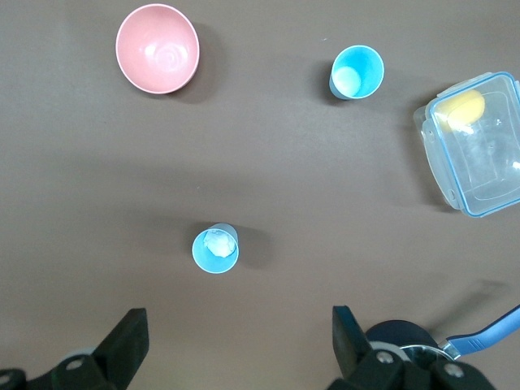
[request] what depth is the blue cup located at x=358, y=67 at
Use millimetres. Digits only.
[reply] 517
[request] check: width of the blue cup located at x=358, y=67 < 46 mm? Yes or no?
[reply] no
